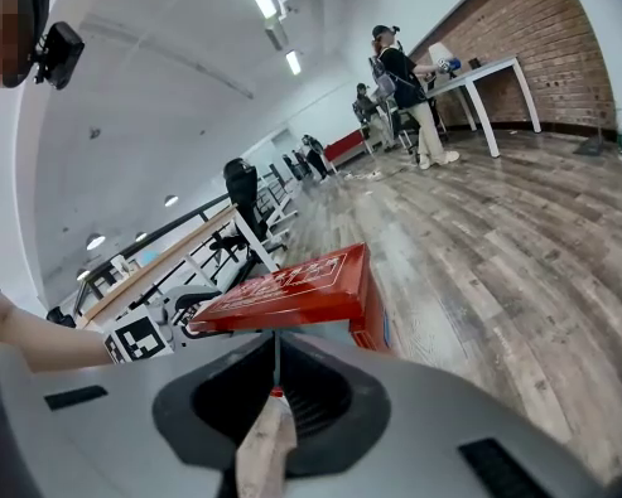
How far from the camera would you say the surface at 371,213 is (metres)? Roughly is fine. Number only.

1.83

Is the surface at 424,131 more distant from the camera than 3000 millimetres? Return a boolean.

false

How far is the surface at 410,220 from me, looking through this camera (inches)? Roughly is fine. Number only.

54

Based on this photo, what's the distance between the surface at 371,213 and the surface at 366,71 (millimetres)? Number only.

4327

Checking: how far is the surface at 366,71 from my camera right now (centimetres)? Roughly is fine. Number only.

354

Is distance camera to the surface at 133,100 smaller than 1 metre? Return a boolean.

false

